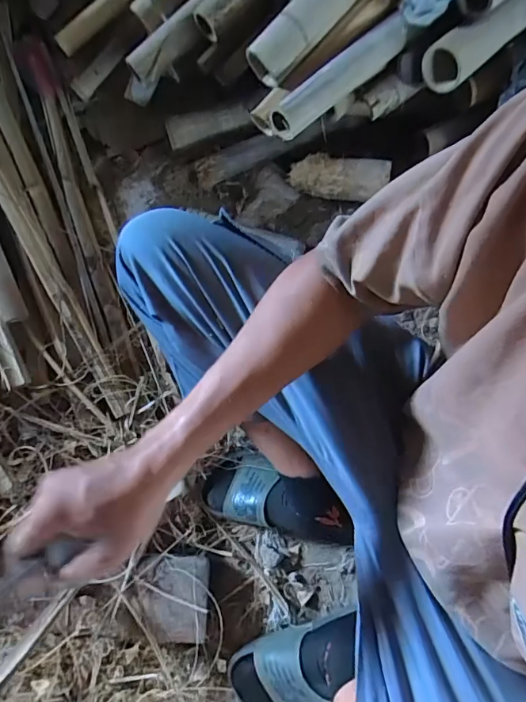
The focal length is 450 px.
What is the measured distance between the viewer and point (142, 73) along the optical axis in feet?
2.51

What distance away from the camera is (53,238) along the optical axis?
0.85 m

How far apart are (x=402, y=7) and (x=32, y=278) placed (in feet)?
2.52

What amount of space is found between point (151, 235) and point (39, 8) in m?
0.93

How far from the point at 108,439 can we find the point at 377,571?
18.99 inches

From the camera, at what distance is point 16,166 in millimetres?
882

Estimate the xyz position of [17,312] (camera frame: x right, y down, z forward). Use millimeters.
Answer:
(-427, -67, 775)

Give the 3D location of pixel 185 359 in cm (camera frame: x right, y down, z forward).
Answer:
(-9.4, 1.0, 54.5)

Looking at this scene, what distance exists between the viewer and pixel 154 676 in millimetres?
687

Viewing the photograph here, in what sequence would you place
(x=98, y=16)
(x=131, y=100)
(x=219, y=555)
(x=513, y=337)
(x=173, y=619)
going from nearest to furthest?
(x=513, y=337), (x=173, y=619), (x=219, y=555), (x=98, y=16), (x=131, y=100)

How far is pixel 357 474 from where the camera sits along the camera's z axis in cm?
47.7

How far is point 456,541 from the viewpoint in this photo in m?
0.33

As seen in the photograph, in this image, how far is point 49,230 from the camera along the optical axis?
2.788ft

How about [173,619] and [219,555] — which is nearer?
[173,619]

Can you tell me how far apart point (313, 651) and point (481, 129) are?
2.176ft

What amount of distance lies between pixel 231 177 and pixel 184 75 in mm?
217

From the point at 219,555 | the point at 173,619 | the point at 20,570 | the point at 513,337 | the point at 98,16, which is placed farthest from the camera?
the point at 98,16

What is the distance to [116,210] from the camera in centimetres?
93.2

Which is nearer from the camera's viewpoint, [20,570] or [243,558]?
[20,570]

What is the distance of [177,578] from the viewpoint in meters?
0.69

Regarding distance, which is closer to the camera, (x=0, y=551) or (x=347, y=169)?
(x=0, y=551)

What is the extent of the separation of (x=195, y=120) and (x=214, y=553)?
80.9cm

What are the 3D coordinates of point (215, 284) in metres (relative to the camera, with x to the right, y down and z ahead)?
(-0.052, -0.074, 0.497)
